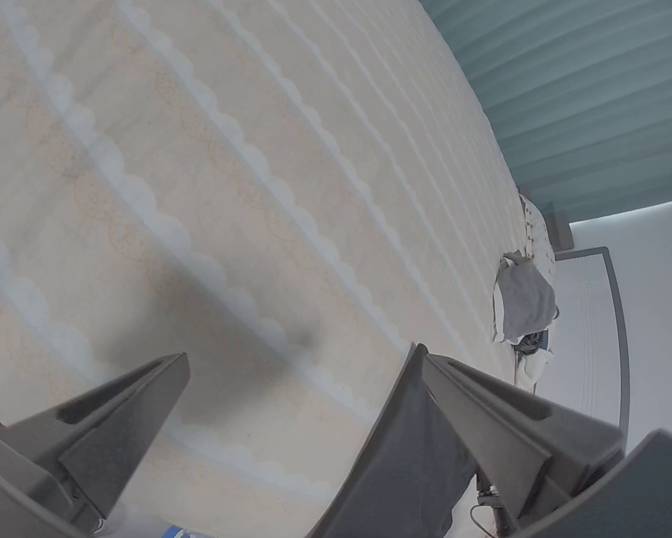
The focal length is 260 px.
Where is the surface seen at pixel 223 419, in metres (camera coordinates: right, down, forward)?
(-0.063, 0.090, 0.131)

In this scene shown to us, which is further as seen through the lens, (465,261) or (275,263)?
(465,261)

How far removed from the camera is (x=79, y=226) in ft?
0.280

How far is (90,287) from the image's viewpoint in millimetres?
89

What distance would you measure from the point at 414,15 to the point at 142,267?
96.5 centimetres

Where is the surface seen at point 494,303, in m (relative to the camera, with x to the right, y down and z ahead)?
(0.350, 0.082, 0.526)

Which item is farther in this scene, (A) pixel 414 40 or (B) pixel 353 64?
(A) pixel 414 40

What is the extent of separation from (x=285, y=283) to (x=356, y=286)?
0.071 m

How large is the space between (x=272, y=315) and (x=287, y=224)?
6.3cm

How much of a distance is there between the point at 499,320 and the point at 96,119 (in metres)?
0.679

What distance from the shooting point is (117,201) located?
99 mm

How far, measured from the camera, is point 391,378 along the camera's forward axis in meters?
0.246

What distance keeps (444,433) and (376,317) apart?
0.212 metres

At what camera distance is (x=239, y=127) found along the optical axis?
0.494 ft

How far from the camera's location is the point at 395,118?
301 mm

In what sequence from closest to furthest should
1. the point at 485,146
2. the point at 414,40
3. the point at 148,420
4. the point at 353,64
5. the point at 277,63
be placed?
the point at 148,420 < the point at 277,63 < the point at 353,64 < the point at 414,40 < the point at 485,146

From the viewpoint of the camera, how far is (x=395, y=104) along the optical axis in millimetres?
310

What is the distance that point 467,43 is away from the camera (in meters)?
0.967

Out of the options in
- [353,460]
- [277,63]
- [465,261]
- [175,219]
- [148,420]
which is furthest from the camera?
[465,261]

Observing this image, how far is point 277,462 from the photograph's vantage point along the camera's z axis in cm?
15.2

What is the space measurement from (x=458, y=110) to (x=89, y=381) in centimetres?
81.3

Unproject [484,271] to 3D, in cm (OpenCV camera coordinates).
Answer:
(30.2, 1.2, 49.0)
